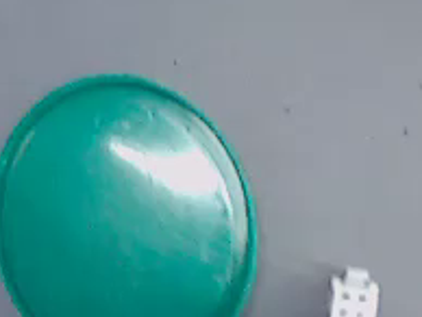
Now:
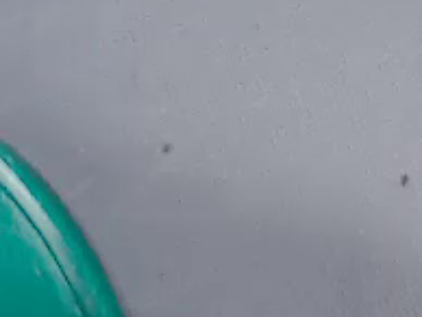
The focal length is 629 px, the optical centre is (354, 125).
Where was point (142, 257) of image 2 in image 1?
[266, 167]
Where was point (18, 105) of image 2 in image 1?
[194, 84]
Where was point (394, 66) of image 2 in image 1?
[402, 77]
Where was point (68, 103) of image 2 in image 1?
[228, 85]
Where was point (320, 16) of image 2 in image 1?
[366, 51]
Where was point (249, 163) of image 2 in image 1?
[327, 121]
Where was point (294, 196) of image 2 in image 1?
[349, 138]
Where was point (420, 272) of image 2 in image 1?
[411, 180]
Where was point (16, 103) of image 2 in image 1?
[192, 83]
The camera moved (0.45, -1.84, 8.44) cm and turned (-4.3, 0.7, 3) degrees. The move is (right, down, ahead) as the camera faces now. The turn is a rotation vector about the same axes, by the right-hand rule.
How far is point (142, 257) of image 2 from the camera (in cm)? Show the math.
Match in image 1: (266, 167)
Lens distortion: too large to triangulate
Estimated depth ≈ 8.0 cm
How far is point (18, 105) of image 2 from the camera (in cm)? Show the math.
Match in image 1: (194, 84)
Lens distortion: too large to triangulate
Estimated depth ≈ 8.1 cm
